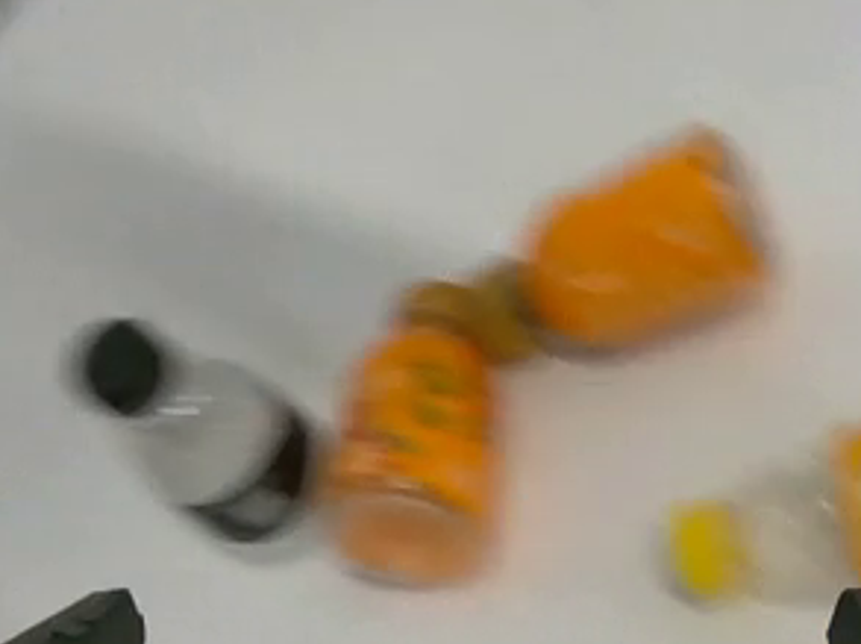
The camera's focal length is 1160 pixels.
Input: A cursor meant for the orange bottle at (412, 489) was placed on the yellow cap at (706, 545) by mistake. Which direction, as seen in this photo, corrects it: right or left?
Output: left
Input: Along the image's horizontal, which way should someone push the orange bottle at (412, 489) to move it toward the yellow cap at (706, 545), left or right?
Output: right
